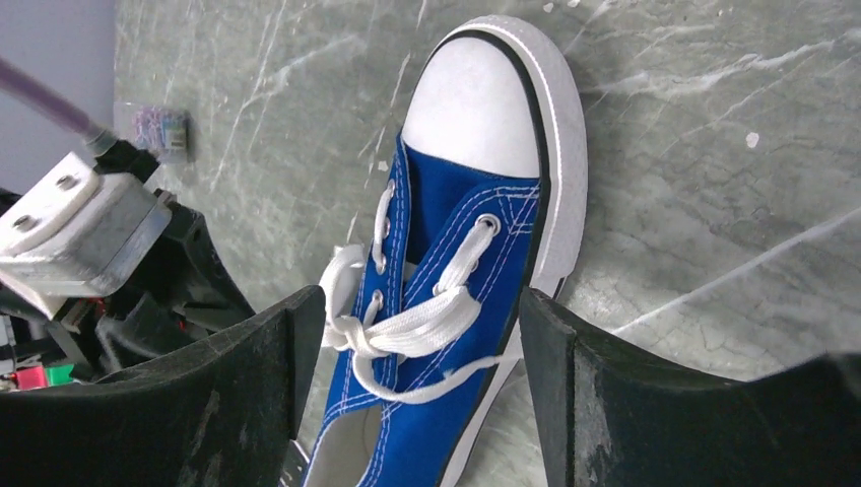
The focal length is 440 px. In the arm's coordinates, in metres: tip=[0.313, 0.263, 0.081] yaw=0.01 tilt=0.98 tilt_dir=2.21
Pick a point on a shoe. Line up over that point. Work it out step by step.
Shoe: at (482, 207)
Where the gripper would land: (471, 282)
Error right in the image ~ 0.003 m
Error up in the image ~ 0.029 m
Image right, in the arm's axes = (cos(yaw), sin(yaw)) = (cos(0.01), sin(0.01)) = (1.000, 0.010)
Image up, in the arm's axes = (-sin(yaw), cos(yaw)) = (-0.010, 1.000)
Move = error right * image right + error up * image up = 0.003 * (1.000, 0.010) + 0.029 * (-0.010, 1.000) = (0.003, 0.029) m
New position = tip + move = (0.313, 0.263) + (0.003, 0.029) = (0.316, 0.292) m
Length of the move = sqrt(0.003**2 + 0.029**2) = 0.029 m
Lined up to begin with (within 0.02 m)? 0.029 >= 0.02, so no
